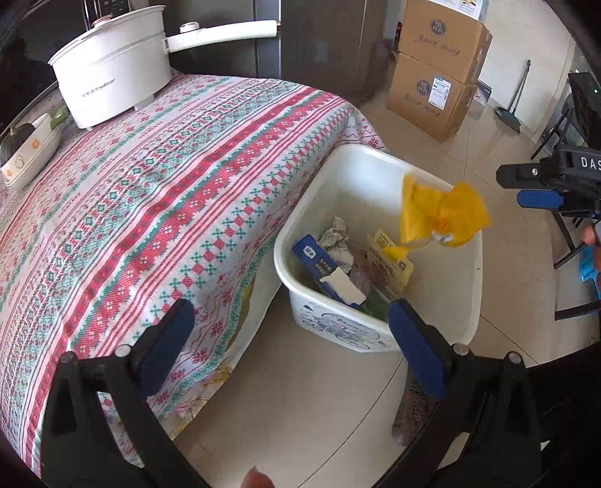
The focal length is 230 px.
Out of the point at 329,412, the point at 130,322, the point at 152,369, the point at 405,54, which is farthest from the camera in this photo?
the point at 405,54

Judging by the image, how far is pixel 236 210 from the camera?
6.46 inches

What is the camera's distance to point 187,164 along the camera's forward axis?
194 mm

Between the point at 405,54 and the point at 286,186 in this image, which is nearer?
the point at 286,186

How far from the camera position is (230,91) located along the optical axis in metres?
0.29

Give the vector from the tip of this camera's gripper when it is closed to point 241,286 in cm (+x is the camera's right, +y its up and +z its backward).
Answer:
(-4.3, -1.0, -6.6)

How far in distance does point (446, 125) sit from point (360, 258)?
773mm

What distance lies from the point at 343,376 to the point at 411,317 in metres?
0.36

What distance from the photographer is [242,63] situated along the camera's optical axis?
436mm

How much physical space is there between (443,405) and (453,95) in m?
1.01

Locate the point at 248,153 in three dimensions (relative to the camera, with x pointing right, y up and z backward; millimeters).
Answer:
(-39, 76, -200)

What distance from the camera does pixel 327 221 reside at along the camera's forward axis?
36.2 centimetres

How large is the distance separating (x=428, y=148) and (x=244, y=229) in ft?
2.94

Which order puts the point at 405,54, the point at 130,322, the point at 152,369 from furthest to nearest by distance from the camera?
the point at 405,54
the point at 130,322
the point at 152,369

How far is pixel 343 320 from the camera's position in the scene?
22.7cm

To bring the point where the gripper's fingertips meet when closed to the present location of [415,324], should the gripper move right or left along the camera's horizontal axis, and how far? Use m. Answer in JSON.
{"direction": "right", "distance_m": 0.053}

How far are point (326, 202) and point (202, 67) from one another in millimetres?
579

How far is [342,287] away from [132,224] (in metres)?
0.20

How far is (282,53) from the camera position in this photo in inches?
14.41

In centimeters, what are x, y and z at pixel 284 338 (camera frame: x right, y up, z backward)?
(-1.1, -19.2, -40.2)

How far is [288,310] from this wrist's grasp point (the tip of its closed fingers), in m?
0.32

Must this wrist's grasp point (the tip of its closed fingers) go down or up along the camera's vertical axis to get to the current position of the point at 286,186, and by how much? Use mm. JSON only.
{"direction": "up", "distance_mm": 76}

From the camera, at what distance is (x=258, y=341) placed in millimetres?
396

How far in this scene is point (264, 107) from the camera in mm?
251

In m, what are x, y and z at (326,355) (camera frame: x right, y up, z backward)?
(0.067, -0.223, -0.387)

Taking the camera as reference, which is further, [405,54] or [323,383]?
[405,54]
